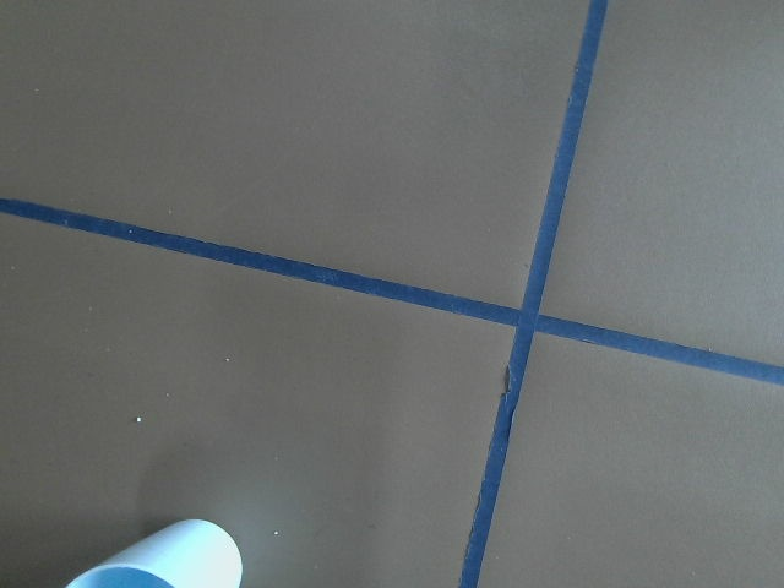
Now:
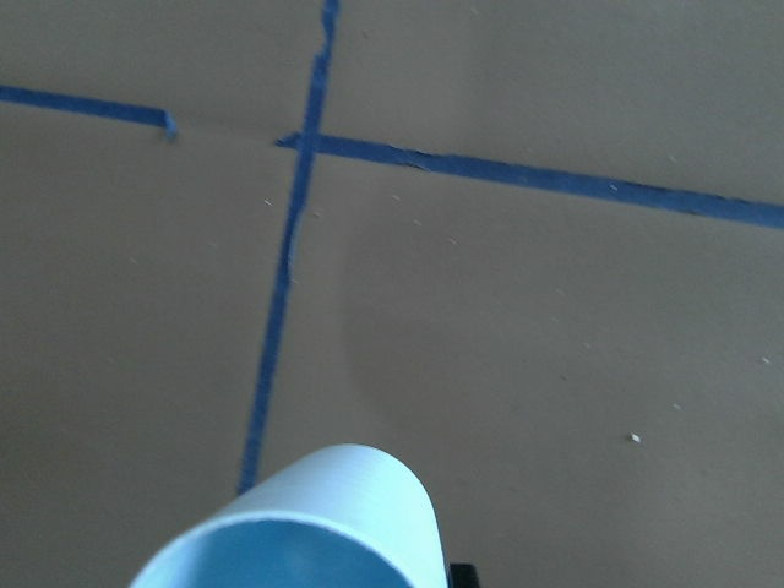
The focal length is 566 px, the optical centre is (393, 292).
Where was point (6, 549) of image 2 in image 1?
out of view
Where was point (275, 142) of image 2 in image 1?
out of view
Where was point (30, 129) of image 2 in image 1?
out of view
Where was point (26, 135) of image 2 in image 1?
out of view
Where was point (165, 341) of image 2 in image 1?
out of view
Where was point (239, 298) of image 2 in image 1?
out of view
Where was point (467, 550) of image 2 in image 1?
out of view
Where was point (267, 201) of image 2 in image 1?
out of view
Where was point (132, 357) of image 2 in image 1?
out of view
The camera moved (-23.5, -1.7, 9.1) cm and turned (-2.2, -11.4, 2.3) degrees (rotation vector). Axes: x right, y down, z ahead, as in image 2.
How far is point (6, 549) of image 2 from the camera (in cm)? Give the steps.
In image 1: out of view, so can't triangulate
Estimated depth ≈ 39.4 cm
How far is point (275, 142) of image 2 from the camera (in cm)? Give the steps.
In image 1: out of view, so can't triangulate
Estimated depth ≈ 33.2 cm
